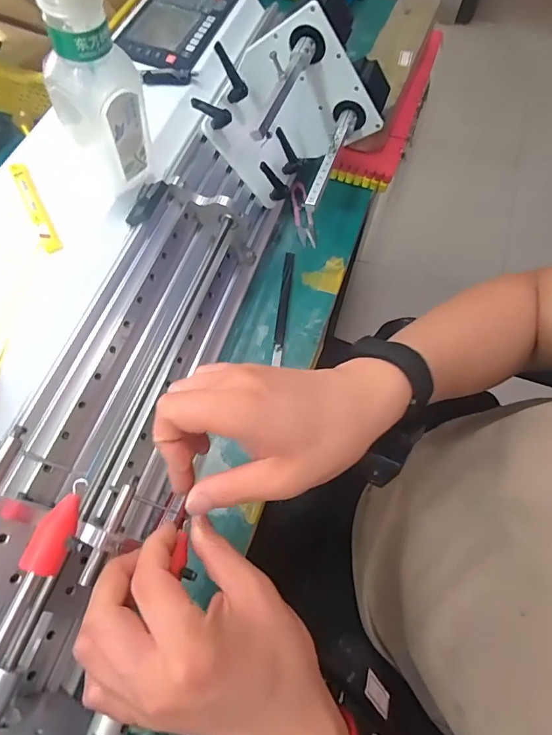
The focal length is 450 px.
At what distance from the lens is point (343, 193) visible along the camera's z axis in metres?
0.58

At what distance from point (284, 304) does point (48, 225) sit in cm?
25.1

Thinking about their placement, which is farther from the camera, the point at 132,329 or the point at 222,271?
the point at 222,271

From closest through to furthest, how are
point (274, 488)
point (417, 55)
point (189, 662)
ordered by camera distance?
1. point (189, 662)
2. point (274, 488)
3. point (417, 55)

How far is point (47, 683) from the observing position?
1.104 ft

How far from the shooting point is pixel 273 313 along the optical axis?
1.676 ft

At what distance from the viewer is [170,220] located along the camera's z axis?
16.53 inches

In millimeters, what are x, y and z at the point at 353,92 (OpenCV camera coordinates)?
(81, -289, 454)

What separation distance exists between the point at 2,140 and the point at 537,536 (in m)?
0.75

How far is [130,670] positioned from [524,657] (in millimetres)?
211

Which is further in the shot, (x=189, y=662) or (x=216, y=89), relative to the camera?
(x=216, y=89)

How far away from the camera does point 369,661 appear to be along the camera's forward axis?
0.32 meters

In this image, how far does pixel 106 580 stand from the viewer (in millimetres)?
258

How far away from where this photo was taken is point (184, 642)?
0.760ft

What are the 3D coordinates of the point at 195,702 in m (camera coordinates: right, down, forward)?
(-0.040, 0.167, 0.230)

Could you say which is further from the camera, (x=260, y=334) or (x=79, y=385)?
(x=260, y=334)

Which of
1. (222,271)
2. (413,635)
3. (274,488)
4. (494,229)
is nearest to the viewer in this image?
(274,488)

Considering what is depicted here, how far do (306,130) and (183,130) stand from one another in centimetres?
14.5

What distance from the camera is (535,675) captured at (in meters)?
0.24

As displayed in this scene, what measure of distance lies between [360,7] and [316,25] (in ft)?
1.60

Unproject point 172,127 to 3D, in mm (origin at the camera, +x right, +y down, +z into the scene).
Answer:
(-117, -271, 489)

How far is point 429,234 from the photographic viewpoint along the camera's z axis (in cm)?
177.6

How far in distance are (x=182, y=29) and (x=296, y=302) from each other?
350mm
